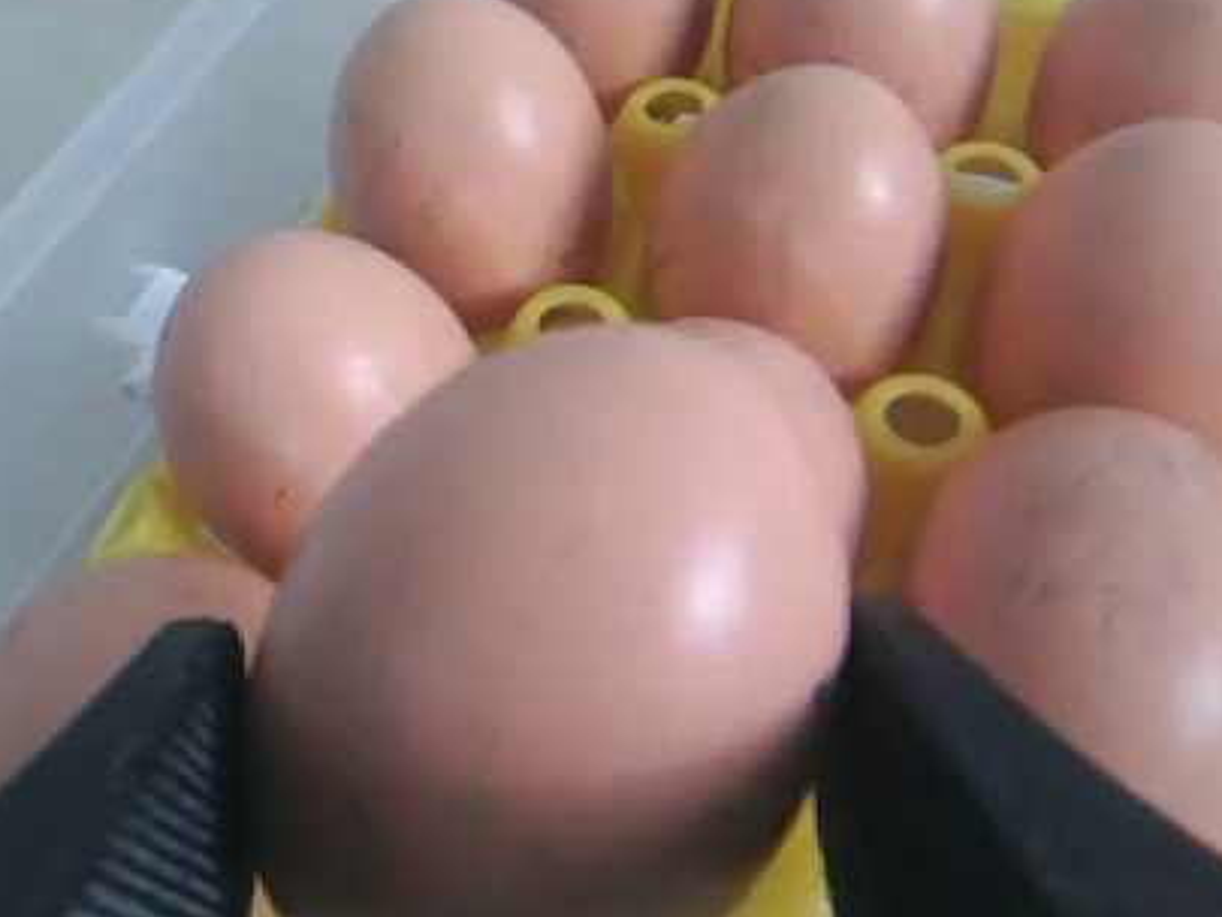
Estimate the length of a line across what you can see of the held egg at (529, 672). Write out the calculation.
Real span ≈ 3.9 cm
Opposite edges: (275, 603), (808, 749)
Span in pixels = √((808 − 275)² + (749 − 603)²) = 553 px
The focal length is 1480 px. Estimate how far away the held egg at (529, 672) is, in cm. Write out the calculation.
Distance from the camera = focal length × real span / span in pixels = 1480 × 3.9 / 553 = 10.4 cm
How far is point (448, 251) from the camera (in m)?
0.21
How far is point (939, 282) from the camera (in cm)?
20.4
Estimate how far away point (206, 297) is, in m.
0.18
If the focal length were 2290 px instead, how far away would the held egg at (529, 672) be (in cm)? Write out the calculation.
Distance from the camera = focal length × real span / span in pixels = 2290 × 3.9 / 553 = 16.2 cm
